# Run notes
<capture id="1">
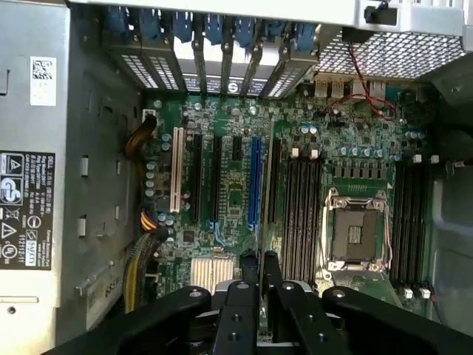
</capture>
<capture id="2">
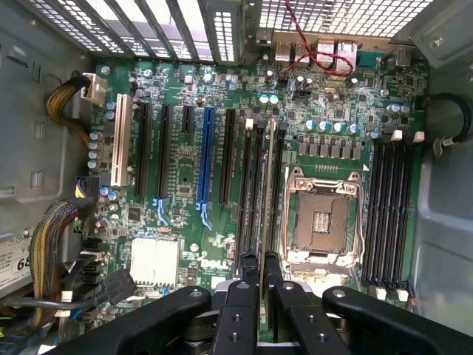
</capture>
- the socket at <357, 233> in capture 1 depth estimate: 325 mm
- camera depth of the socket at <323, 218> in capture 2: 283 mm
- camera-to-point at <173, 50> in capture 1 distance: 201 mm
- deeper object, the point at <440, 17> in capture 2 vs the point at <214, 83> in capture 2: the point at <214, 83> in capture 2
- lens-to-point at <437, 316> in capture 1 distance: 319 mm
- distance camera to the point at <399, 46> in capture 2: 252 mm
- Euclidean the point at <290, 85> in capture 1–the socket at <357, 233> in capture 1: 181 mm
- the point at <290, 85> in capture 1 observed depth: 264 mm
